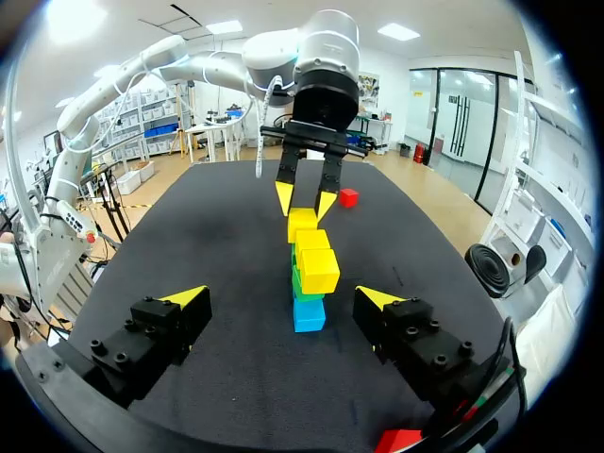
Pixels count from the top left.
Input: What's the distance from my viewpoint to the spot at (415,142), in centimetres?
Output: 388.4
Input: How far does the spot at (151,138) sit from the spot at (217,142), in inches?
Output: 67.3
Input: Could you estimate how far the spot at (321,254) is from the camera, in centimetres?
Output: 17.9
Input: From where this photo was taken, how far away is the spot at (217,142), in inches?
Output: 148.1
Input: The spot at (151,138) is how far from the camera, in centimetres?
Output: 350.4
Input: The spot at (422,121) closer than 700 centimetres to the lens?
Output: Yes.
